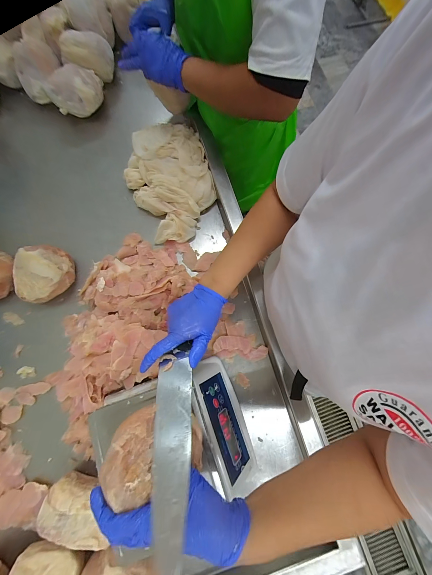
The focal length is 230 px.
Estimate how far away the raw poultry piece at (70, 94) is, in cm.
66.1
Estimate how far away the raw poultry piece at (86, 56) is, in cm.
68.5
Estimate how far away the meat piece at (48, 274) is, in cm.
53.4
